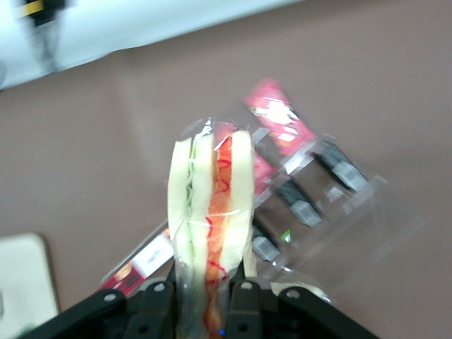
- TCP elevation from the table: 37.7 cm
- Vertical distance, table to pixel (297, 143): 6.2 cm
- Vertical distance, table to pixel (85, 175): 0.0 cm
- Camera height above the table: 52.5 cm
